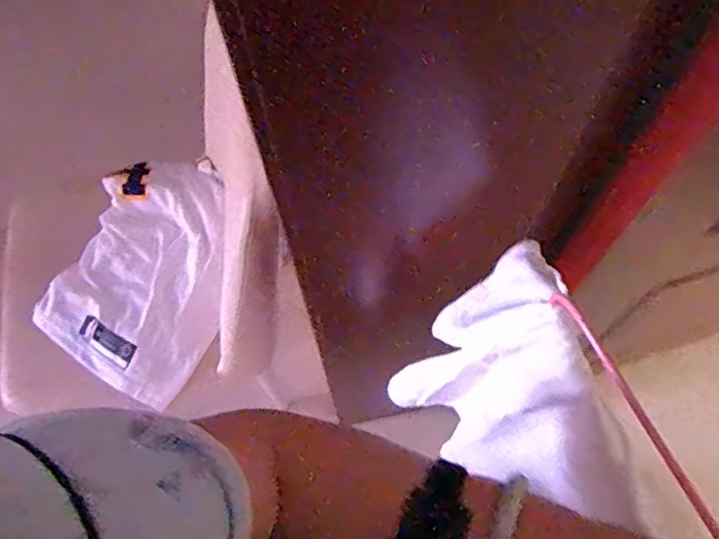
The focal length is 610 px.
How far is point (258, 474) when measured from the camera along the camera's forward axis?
1.234ft

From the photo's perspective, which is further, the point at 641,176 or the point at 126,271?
the point at 126,271

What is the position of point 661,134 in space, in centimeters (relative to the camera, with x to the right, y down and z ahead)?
(31.2, -14.0, 62.8)

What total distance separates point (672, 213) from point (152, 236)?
781mm

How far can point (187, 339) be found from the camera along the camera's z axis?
1006mm

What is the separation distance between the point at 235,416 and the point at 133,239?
732 mm

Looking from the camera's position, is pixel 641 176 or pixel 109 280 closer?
pixel 641 176

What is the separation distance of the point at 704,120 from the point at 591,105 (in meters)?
0.136

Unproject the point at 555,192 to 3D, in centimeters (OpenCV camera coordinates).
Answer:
(20.9, -8.2, 64.7)

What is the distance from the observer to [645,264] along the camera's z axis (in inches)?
30.85

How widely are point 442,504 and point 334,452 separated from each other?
0.242 ft

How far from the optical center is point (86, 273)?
3.321 ft

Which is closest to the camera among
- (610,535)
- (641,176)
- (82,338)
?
(610,535)

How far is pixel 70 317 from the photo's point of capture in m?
0.994

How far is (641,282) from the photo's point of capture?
0.797 m

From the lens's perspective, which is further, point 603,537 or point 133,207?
point 133,207

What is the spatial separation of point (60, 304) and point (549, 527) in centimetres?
89.3

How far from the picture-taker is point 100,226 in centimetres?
105.1

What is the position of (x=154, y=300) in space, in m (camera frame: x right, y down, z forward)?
(-0.337, 0.051, 0.998)

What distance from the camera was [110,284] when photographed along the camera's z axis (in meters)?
1.012

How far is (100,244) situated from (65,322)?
0.457 feet

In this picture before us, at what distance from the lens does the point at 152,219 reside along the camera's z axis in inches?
40.23

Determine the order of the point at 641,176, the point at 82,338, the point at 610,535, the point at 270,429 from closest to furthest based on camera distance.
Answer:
the point at 610,535 < the point at 270,429 < the point at 641,176 < the point at 82,338
